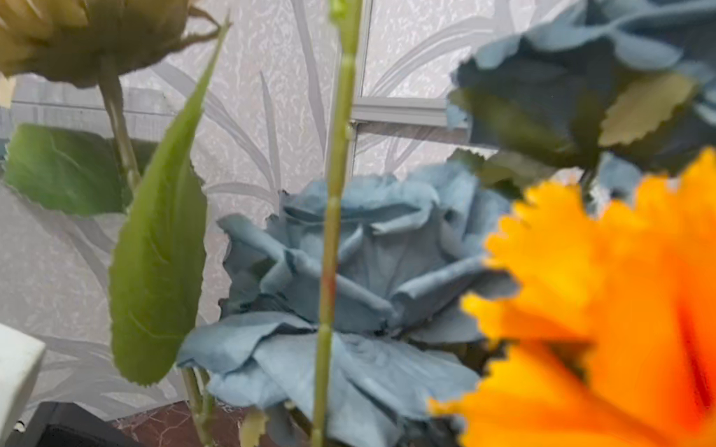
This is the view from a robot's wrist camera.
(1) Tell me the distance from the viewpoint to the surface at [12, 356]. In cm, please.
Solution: Approx. 12.6 cm.
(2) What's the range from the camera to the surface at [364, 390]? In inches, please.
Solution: Approx. 4.6 in.
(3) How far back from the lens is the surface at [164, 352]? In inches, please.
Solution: Approx. 4.6 in.
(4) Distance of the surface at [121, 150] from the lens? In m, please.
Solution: Approx. 0.150 m.
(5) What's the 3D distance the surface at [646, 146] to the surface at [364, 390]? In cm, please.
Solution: Approx. 9.2 cm.
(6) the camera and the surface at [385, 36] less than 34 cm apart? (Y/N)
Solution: N.
